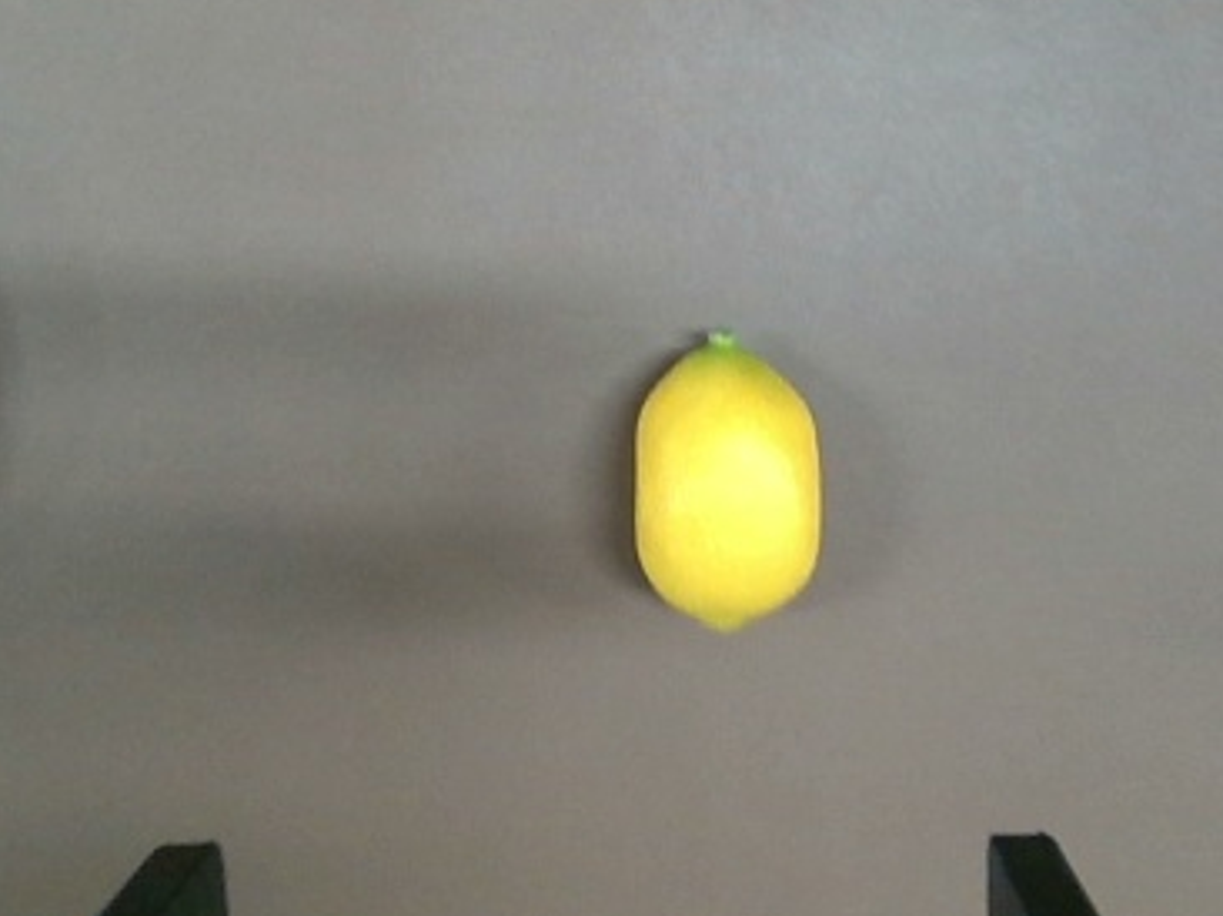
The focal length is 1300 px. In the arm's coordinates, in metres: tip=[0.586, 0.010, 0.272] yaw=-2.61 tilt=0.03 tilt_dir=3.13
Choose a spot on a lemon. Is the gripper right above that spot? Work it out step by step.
Lemon: pixel (730, 463)
Spot straight below the gripper: (636, 479)
Error right in the picture ~ 0.028 m
Error up in the picture ~ 0.008 m
Picture right, in the arm's axes = (cos(yaw), sin(yaw)) = (cos(-2.61), sin(-2.61)) = (-0.862, -0.507)
Picture up, in the arm's axes = (-sin(yaw), cos(yaw)) = (0.507, -0.862)
Move = error right * picture right + error up * picture up = 0.028 * (-0.862, -0.507) + 0.008 * (0.507, -0.862) = (-0.020, -0.021) m
Goal = tip + move = (0.586, 0.010) + (-0.020, -0.021) = (0.566, -0.011) m
Length of the move = sqrt((-0.020)**2 + (-0.021)**2) = 0.029 m
Lined up (within 0.02 m)? 0.029 >= 0.02, so no
